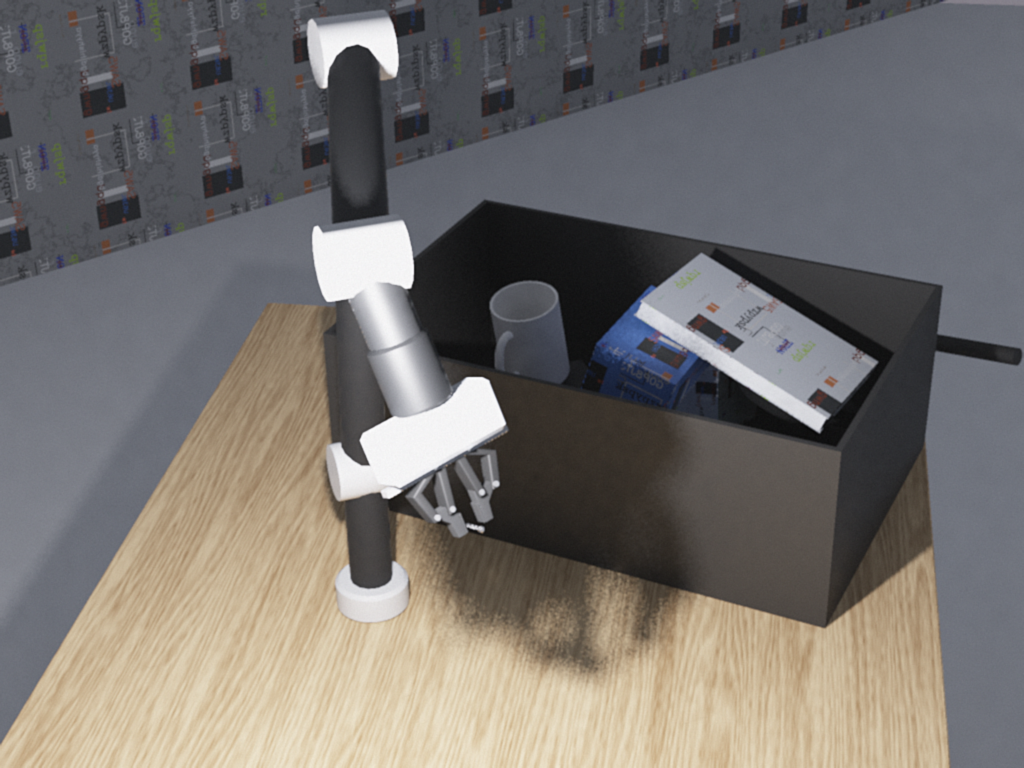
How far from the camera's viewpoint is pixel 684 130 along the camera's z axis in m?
5.394

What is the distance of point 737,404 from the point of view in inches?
84.22

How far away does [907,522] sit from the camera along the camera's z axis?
2.030 meters

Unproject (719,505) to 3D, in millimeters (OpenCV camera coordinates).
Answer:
(217, 127, 1851)

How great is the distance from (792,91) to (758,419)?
3.622m

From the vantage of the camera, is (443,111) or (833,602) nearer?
(833,602)

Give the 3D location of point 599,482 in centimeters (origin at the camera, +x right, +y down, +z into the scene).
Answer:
(9.4, 10.6, 190.8)

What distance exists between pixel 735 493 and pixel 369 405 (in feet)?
1.289

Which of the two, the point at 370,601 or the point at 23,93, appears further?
the point at 23,93

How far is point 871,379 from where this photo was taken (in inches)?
84.84

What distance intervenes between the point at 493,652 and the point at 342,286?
1.991 ft

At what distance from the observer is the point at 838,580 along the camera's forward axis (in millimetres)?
1873

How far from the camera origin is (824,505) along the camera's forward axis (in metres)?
1.792

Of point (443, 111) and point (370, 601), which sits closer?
point (370, 601)

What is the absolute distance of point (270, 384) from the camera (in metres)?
2.330

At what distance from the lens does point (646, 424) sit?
1844 mm

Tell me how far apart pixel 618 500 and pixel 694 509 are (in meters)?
0.088
